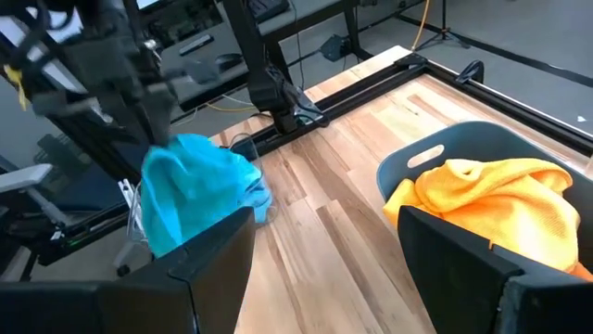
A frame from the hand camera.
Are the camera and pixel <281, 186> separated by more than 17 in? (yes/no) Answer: Yes.
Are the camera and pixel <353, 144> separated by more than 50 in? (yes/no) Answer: No.
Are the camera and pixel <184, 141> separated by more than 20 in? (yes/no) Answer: No.
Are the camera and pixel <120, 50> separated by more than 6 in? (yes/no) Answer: Yes.
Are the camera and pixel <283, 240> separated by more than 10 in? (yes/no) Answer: Yes.
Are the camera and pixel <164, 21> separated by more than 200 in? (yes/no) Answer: No.
